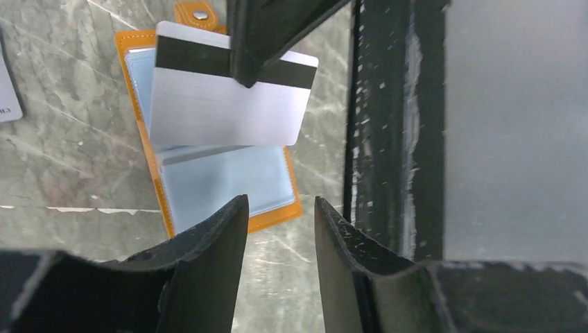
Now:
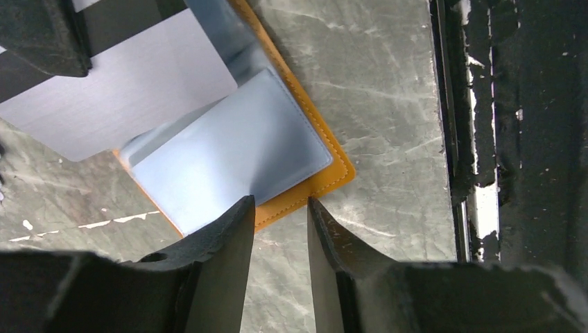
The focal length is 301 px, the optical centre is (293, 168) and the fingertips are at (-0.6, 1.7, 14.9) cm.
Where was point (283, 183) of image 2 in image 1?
[261, 208]
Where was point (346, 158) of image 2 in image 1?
[299, 203]
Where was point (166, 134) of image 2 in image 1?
[201, 153]
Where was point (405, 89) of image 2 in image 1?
[330, 177]
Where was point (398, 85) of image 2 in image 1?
[327, 174]
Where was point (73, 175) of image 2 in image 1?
[83, 159]
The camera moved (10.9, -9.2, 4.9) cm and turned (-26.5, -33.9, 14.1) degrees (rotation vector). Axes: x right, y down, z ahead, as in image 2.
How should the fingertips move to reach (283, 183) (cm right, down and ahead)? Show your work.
In image 1: (261, 208)
Lens distortion: small
Corrected for the turn = (261, 208) rotated by (26.5, 33.9, -14.1) degrees = (450, 39)
Disparity in x = 450 − 283 = 167 px
Pixels from centre = 450 − 293 = 157 px
Depth = (focal length × move right − pixels from centre × move ahead) / disparity = (301 × 10.9 − 157 × 4.9) / 167 = (3280.9 − 769.3) / 167 = 2511.6 / 167 = 15.0 cm
Right of the camera = (x − centre x) × depth / focal length = (283 − 293) × 15.0 / 301 = -0.5 cm
Down from the camera = (y − centre y) × depth / focal length = (183 − 168) × 15.0 / 301 = 0.7 cm
From the fingertips = (right, down, depth) − fingertips = (-0.5, 0.7, 15.0) − (-0.6, 1.7, 14.9) = (0.1, -1.0, 0.1) cm
Is that point where the fingertips would close? maybe
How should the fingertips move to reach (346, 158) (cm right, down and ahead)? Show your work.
In image 1: (299, 203)
Lens distortion: small
Corrected for the turn = (299, 203) rotated by (26.5, 33.9, -14.1) degrees = (505, 15)
Disparity in x = 505 − 346 = 159 px
Pixels from centre = 505 − 293 = 212 px
Depth = (focal length × move right − pixels from centre × move ahead) / disparity = (301 × 10.9 − 212 × 4.9) / 159 = (3280.9 − 1038.8) / 159 = 2242.1 / 159 = 14.1 cm
Right of the camera = (x − centre x) × depth / focal length = (346 − 293) × 14.1 / 301 = 2.5 cm
Down from the camera = (y − centre y) × depth / focal length = (158 − 168) × 14.1 / 301 = -0.5 cm
From the fingertips = (right, down, depth) − fingertips = (2.5, -0.5, 14.1) − (-0.6, 1.7, 14.9) = (3.1, -2.2, -0.8) cm
Is that point where the fingertips would close? no
